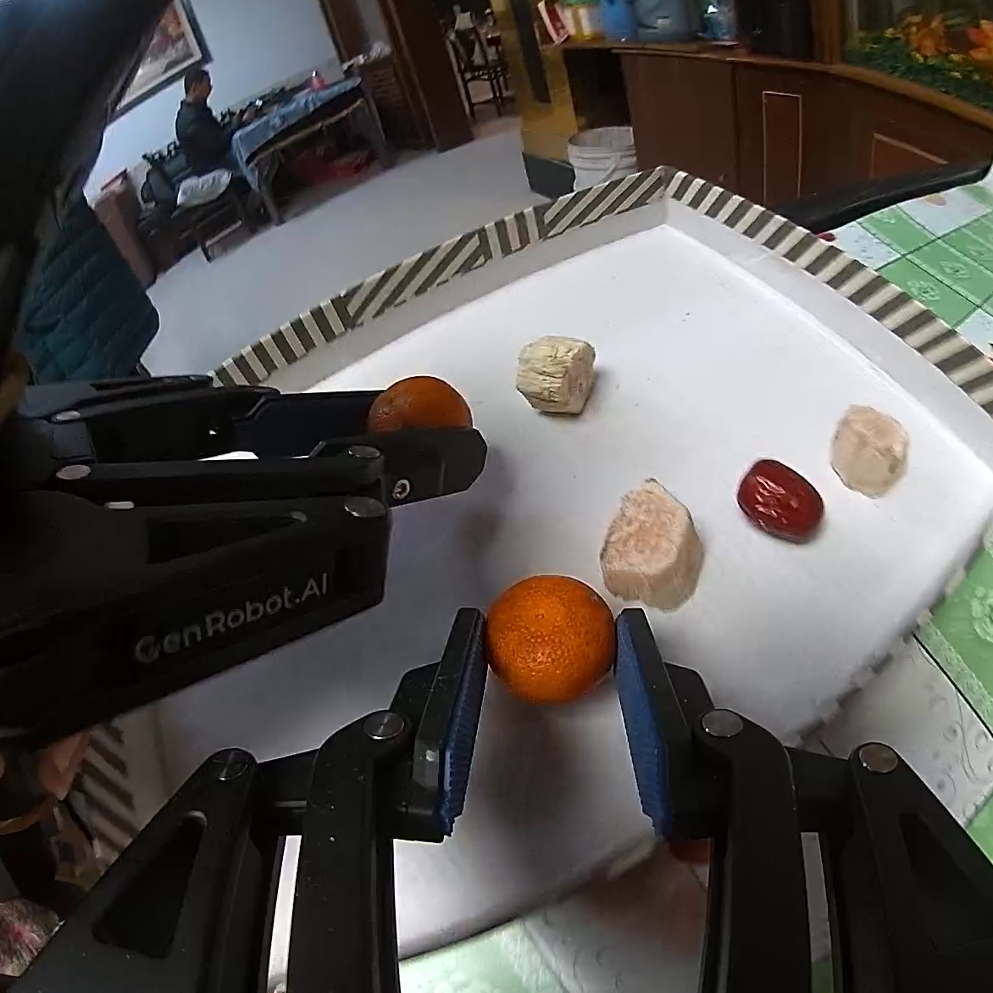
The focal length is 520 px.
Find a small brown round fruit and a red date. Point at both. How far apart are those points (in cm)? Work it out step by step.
Small brown round fruit: pixel (416, 402), depth ≈ 14.8 cm
Red date: pixel (779, 497), depth ≈ 14.2 cm
Gap across the image ≈ 11.0 cm
Depth gap = 14.8 - 14.2 = 0.6 cm
Distance = sqrt(gap across the image^2 + depth gap^2) = sqrt(11.0^2 + 0.6^2) = 11.0 cm
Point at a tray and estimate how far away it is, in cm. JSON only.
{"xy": [736, 333], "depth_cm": 20.4}
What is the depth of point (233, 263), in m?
2.648
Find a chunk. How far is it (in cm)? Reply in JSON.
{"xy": [868, 455], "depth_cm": 14.4}
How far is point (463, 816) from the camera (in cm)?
11.9
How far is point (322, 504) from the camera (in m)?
0.081
